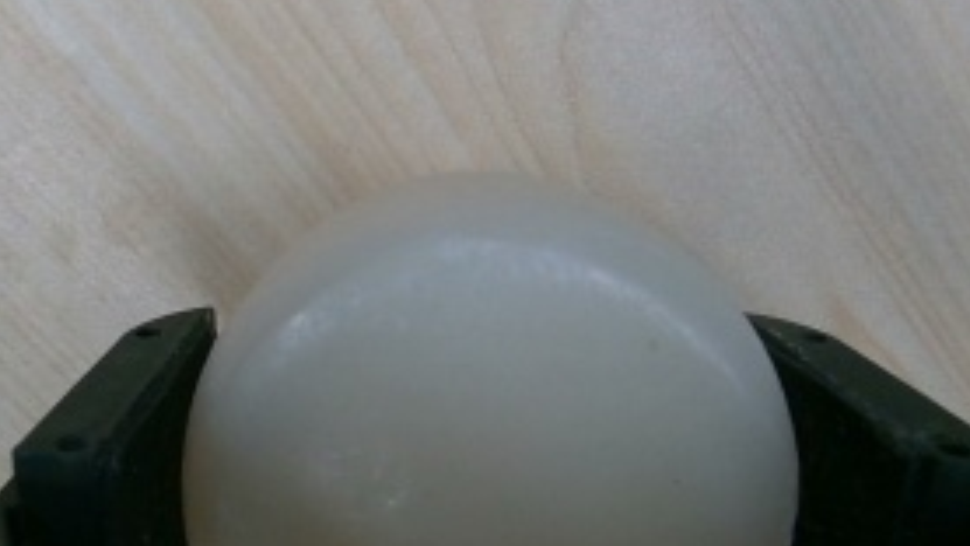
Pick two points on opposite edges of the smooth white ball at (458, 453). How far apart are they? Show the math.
Real size ~ 6.2 cm
Endpoints: (187, 453), (793, 453)
Size in pixels = 793 - 187 = 606 px
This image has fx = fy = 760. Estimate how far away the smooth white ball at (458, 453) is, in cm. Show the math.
Distance from the camera = focal length * real size / size in pixels = 760 * 6.2 / 606 = 7.8 cm
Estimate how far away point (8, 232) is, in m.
0.12
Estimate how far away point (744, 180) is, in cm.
12.0
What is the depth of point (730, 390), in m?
0.07
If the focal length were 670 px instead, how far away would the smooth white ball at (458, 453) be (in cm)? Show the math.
Distance from the camera = focal length * real size / size in pixels = 670 * 6.2 / 606 = 6.9 cm
